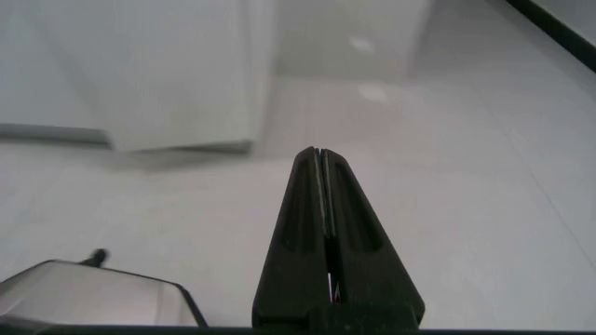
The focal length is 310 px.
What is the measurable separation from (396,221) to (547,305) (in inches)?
14.52

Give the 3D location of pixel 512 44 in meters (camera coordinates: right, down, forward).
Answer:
(1.094, -0.636, 1.537)

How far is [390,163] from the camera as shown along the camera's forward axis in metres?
0.964

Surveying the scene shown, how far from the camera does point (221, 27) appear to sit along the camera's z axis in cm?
63.6

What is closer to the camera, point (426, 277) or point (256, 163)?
point (426, 277)

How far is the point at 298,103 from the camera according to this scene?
1.153 m

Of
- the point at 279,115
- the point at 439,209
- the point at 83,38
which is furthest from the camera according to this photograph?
the point at 279,115

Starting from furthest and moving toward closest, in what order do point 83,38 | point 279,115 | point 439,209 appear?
1. point 279,115
2. point 439,209
3. point 83,38

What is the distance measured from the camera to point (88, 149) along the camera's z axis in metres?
0.971

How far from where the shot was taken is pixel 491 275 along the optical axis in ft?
2.386

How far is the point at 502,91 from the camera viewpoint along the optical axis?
1.251m

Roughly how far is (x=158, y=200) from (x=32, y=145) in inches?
20.91

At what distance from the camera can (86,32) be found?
0.657 metres

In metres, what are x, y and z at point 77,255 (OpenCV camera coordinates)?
(-0.541, 0.214, 0.732)

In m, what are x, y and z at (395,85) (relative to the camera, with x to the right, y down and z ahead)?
(0.400, -0.345, 1.254)

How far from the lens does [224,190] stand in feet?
2.868

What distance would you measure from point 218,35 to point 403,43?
81.2 cm

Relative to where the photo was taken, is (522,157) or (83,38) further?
(522,157)

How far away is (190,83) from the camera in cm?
73.9

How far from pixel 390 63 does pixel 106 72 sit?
3.305 feet

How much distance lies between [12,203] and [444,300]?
1154 millimetres

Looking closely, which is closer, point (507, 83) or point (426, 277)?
point (426, 277)

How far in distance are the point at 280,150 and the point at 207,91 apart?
31.7 centimetres
